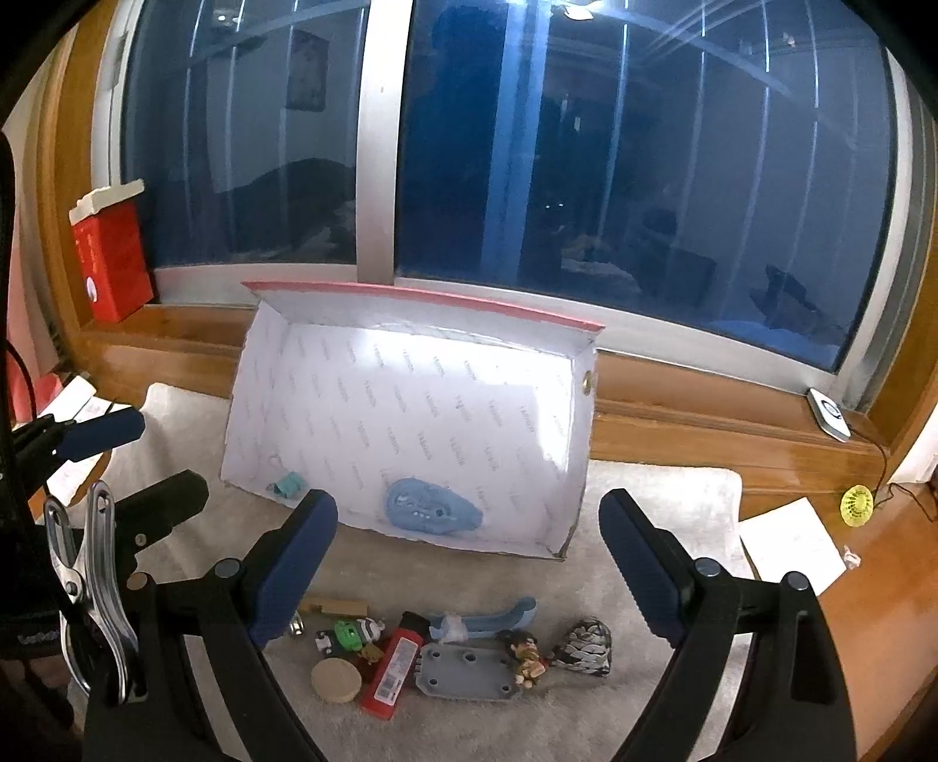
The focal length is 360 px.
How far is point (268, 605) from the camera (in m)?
0.060
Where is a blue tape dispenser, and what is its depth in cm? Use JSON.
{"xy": [431, 513], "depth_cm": 26.2}
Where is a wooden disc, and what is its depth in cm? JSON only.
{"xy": [336, 680], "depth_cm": 15.1}
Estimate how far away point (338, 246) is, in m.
0.364
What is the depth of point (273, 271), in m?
0.394
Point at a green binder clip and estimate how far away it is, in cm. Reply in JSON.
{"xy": [289, 484], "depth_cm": 26.6}
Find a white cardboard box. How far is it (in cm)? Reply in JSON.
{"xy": [411, 405], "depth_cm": 29.3}
